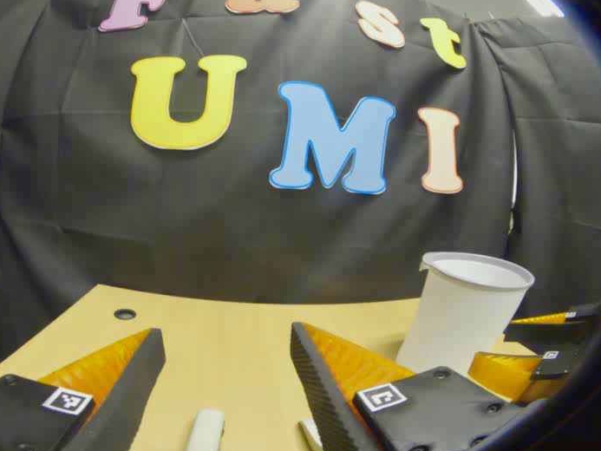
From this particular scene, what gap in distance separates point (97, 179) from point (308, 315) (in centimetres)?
73.3

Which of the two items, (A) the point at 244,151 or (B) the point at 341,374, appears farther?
(A) the point at 244,151

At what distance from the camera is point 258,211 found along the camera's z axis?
2.379 feet

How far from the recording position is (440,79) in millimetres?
809

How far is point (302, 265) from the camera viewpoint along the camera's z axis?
776 mm

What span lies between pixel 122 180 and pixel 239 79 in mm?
468

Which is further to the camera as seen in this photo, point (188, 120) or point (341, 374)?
point (188, 120)

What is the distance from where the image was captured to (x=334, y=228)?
781 mm

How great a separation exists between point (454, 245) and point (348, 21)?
3.165 feet

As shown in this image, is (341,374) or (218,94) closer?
(341,374)

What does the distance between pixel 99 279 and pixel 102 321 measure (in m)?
0.238

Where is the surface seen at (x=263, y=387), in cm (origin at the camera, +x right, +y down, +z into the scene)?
(-4.2, 32.8, 41.1)

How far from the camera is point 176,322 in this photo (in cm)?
56.7

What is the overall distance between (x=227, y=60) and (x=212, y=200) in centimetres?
47.3

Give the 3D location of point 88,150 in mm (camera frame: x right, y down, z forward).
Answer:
(-591, -240, 582)

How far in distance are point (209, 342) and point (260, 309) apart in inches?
8.49

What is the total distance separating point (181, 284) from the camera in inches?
27.81

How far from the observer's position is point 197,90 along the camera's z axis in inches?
24.98

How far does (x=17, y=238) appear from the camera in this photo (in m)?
0.545

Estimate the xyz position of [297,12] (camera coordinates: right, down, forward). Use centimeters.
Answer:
(5.9, -79.4, 66.3)

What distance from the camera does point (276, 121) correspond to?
0.698 meters
